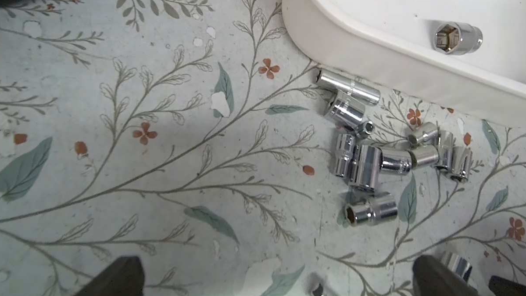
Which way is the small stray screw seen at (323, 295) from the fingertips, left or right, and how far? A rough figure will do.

From here, 2 cm to the right.

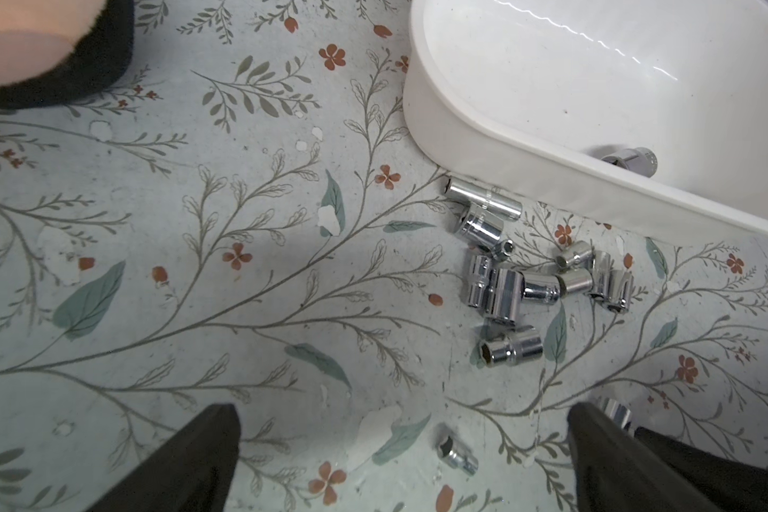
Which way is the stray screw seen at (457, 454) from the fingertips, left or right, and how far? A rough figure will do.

From here, 2 cm to the right.

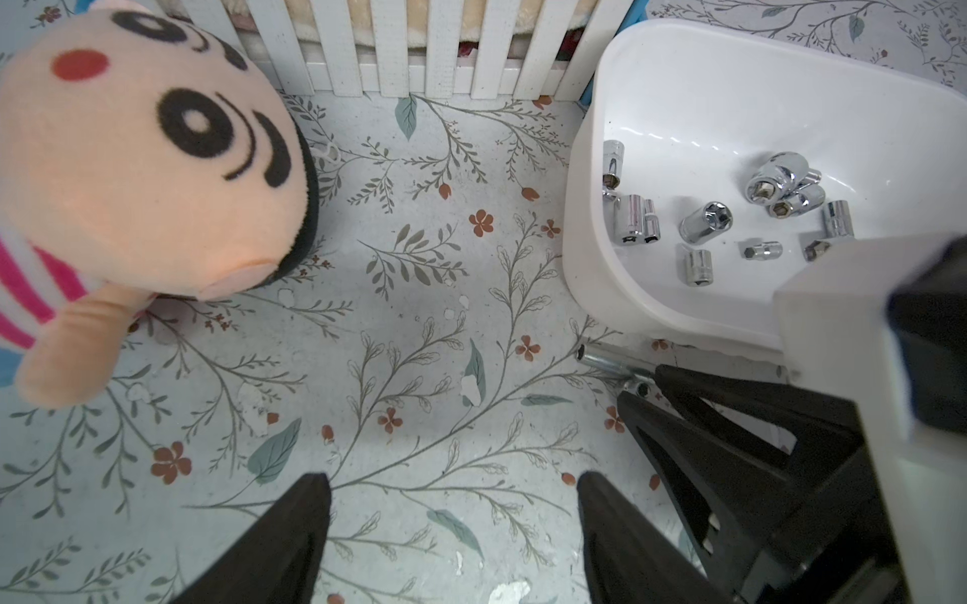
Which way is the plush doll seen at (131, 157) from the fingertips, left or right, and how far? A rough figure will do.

From here, 10 cm to the left.

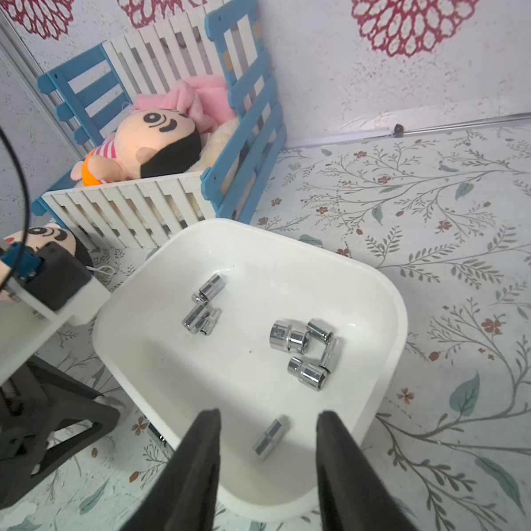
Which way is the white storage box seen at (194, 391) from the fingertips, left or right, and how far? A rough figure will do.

From here, 7 cm to the left.

